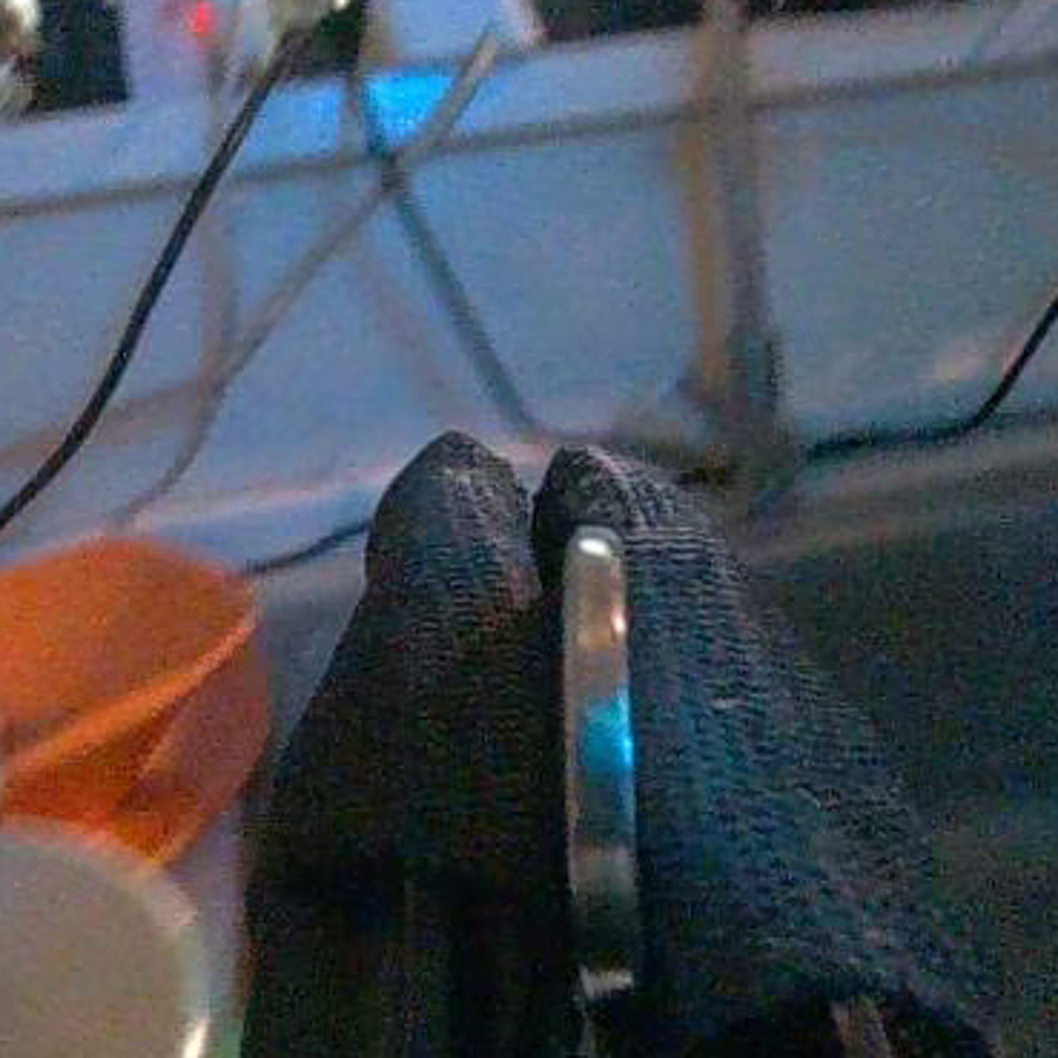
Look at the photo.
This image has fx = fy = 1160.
Q1. Roughly how long would you say the thin metal utensil is?
A1. 0.027 m

Q2. Estimate the distance from the camera to the thin metal utensil.
A2. 0.060 m

